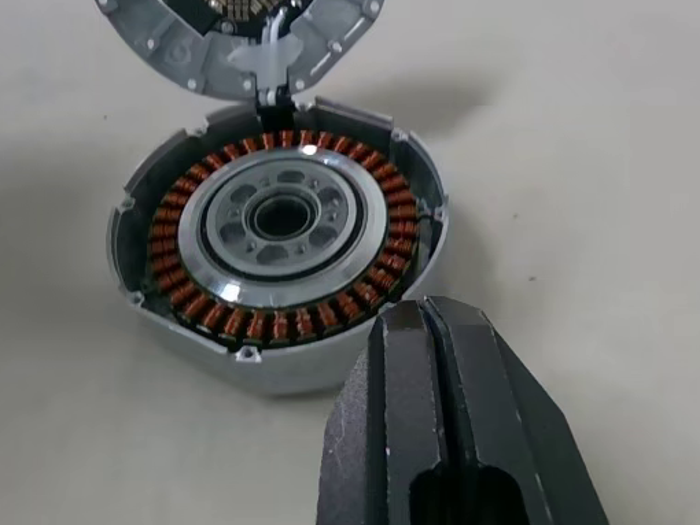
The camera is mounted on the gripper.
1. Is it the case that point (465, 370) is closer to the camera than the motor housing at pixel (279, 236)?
yes
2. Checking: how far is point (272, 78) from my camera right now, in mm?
I'd estimate 174 mm.
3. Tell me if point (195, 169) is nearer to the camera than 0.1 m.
no
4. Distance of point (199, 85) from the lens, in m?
It's roughly 0.175 m from the lens.
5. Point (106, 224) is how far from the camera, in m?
About 0.200 m.
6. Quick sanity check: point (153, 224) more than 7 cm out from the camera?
yes
